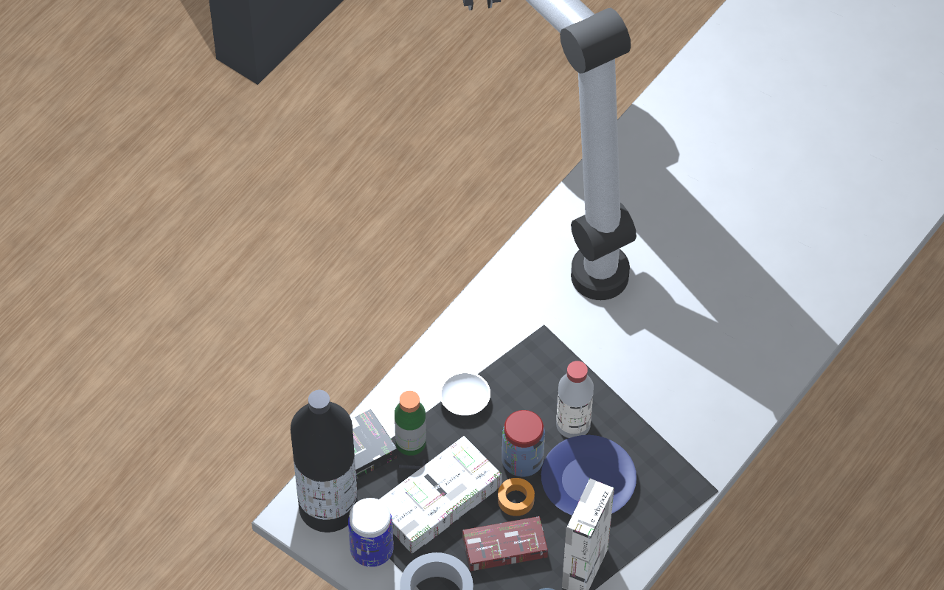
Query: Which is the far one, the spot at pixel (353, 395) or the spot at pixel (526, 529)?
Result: the spot at pixel (353, 395)
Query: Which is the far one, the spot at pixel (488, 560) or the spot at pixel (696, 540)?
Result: the spot at pixel (696, 540)
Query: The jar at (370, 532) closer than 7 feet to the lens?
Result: no
